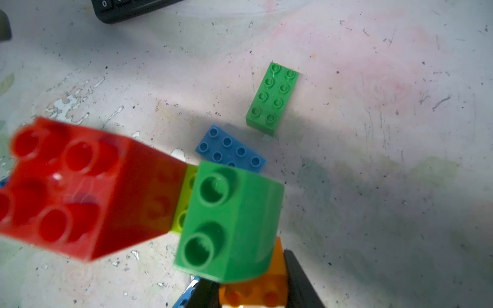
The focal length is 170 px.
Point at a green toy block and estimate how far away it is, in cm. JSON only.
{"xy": [269, 103], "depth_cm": 17.5}
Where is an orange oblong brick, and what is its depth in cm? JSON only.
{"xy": [264, 291], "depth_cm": 7.3}
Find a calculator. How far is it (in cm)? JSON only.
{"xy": [113, 11], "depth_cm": 21.5}
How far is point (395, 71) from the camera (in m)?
0.20
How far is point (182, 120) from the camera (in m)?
0.20
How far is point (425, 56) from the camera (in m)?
0.20
